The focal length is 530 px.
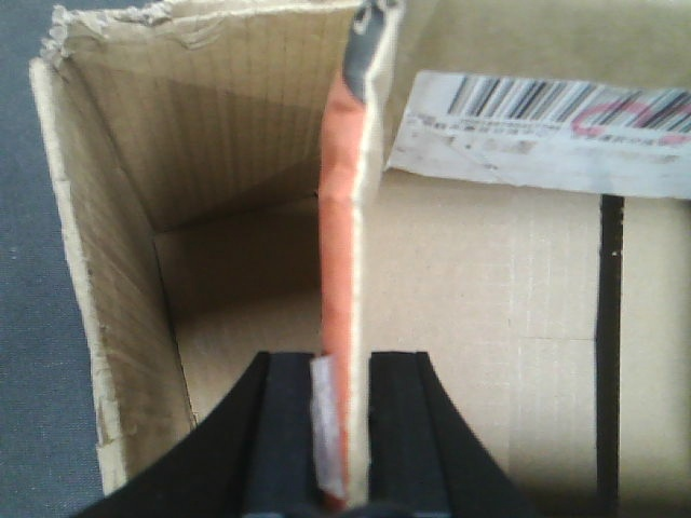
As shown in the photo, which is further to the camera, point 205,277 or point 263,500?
point 205,277

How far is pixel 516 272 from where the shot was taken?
251 millimetres

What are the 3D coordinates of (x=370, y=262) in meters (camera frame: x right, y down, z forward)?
(0.017, 0.013, 0.246)

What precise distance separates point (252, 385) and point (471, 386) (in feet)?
0.593

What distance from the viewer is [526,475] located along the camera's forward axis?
0.250 m

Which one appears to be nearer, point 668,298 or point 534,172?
point 534,172

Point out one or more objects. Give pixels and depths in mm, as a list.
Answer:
- upright panel (343, 216): 89 mm
- white barcode label (540, 120): 154 mm

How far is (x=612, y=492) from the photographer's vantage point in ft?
0.822

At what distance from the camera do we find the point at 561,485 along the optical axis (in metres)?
0.250

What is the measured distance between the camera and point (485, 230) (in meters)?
0.244

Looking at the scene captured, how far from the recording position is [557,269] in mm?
253

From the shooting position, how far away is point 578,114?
150 mm

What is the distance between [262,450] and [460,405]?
18.8cm

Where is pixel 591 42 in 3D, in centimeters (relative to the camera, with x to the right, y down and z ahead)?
(5.8, -4.3, 12.1)

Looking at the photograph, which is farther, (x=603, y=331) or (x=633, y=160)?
(x=603, y=331)

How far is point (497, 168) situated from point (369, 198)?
126 mm

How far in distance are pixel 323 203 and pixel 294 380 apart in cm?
3.1

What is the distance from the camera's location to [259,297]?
0.950 feet
